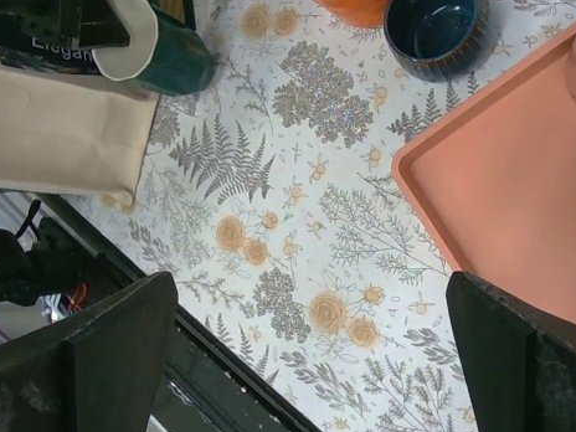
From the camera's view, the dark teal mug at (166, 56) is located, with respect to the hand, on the left.
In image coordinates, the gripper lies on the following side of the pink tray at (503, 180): left.
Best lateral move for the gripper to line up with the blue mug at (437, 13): right.
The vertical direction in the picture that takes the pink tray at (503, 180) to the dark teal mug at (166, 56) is up.
